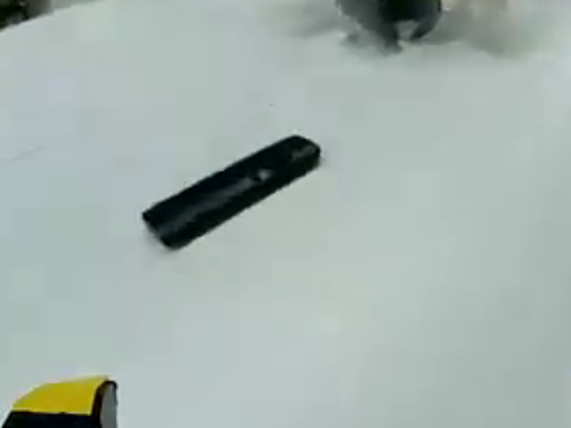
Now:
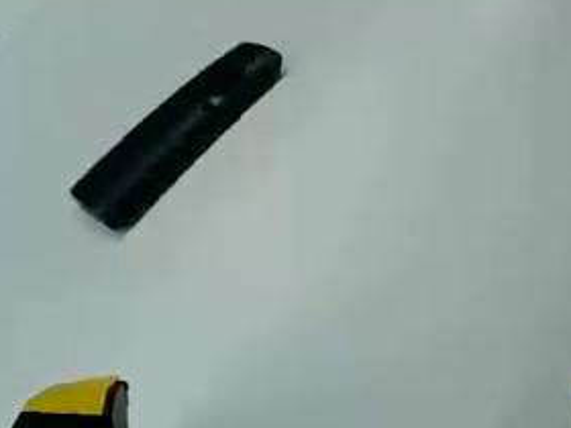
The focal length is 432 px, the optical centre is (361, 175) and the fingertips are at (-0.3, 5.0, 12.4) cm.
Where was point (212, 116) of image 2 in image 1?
[260, 185]
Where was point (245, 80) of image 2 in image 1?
[291, 163]
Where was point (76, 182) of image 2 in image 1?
[147, 211]
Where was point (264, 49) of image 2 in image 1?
[308, 143]
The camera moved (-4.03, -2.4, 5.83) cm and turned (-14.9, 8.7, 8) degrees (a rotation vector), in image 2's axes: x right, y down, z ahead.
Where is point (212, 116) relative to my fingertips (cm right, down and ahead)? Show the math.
Match in image 1: (260, 185)
Lens distortion: too large to triangulate
Depth ≈ 23.0 cm
Right of the camera ≈ -8.4 cm
Down from the camera ≈ -3.3 cm
From the fingertips = (right, down, depth) - fingertips = (-8.4, -3.3, 23.0) - (-0.3, 5.0, 12.4) = (-8.1, -8.3, 10.6) cm
Would the fingertips close on that exact spot? no
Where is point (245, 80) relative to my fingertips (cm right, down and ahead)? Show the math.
Match in image 1: (291, 163)
Lens distortion: too large to triangulate
Depth ≈ 24.9 cm
Right of the camera ≈ -7.0 cm
Down from the camera ≈ -5.7 cm
From the fingertips = (right, down, depth) - fingertips = (-7.0, -5.7, 24.9) - (-0.3, 5.0, 12.4) = (-6.7, -10.7, 12.5) cm
Would the fingertips close on that exact spot? no
